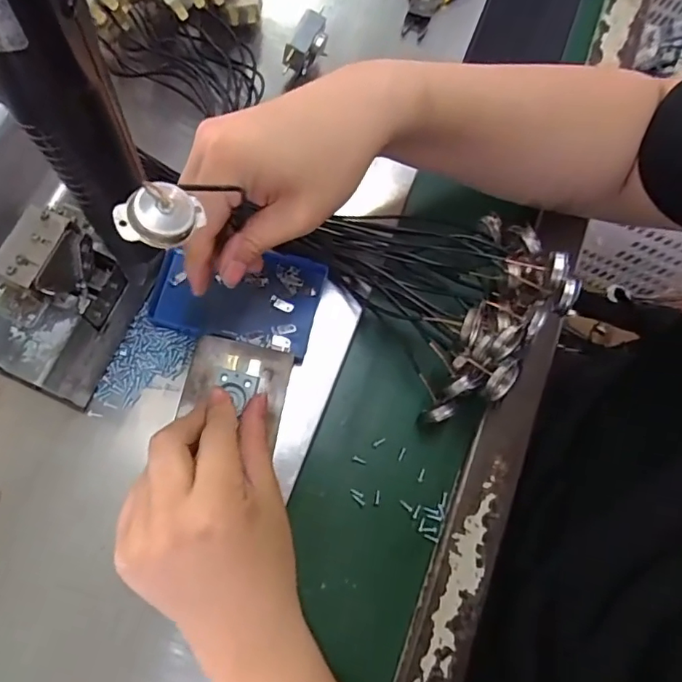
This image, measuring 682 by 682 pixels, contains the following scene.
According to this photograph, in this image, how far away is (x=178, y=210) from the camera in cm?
19.5

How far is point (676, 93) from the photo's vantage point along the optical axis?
0.362 meters

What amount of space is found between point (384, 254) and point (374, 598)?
0.229 m

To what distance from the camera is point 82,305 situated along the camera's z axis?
28.3cm

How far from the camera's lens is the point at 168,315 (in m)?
0.349

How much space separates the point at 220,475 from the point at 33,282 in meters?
0.139

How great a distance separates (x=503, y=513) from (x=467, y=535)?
0.029 m

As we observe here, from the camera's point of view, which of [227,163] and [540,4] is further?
[540,4]

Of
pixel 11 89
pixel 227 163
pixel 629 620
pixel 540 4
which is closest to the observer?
pixel 11 89

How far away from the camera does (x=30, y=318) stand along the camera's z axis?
27.3 cm

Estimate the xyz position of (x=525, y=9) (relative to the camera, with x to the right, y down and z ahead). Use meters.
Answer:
(0.178, -0.330, 0.555)

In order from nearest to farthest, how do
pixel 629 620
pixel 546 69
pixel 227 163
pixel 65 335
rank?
pixel 227 163 < pixel 65 335 < pixel 629 620 < pixel 546 69

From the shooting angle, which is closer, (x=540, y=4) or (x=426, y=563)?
(x=426, y=563)

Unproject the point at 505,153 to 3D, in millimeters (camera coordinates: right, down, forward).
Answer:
(97, -114, 340)

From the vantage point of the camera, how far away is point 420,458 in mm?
383

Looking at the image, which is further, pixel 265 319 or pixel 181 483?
pixel 265 319

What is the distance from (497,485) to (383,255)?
17.6cm

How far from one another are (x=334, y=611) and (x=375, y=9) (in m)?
0.480

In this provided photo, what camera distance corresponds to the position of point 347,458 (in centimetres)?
37.7

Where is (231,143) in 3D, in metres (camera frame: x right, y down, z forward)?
(-0.054, -0.095, 0.250)

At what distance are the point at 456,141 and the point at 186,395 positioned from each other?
0.725 ft

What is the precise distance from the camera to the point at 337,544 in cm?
36.0

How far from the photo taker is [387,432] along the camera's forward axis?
0.385 m
